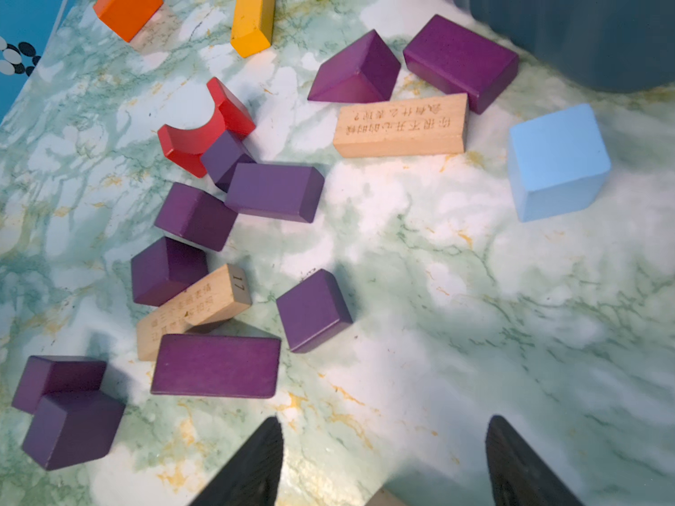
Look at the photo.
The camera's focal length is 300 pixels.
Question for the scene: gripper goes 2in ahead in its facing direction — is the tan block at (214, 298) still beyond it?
Yep
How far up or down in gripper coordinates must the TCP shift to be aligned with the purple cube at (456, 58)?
Move 4.2in up.
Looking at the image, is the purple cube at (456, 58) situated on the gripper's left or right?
right
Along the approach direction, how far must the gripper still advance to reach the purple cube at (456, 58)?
Around 5.1in to go.
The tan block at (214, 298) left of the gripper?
Yep
